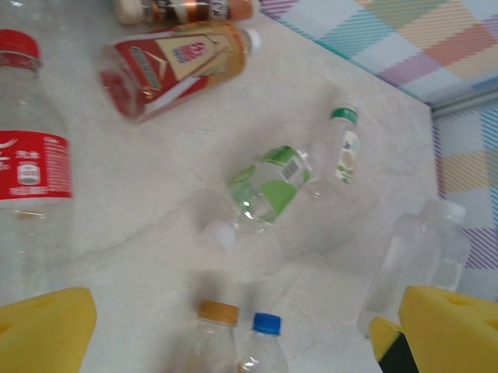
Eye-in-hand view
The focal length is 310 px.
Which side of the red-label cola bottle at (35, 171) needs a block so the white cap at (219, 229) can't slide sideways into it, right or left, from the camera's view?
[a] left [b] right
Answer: [b] right
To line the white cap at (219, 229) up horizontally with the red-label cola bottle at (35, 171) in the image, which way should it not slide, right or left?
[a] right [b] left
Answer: [a] right
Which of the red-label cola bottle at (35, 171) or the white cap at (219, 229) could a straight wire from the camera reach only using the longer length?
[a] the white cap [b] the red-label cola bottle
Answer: [a] the white cap
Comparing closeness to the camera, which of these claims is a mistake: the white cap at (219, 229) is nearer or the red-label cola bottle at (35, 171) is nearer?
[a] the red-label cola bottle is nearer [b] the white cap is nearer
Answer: [b] the white cap is nearer
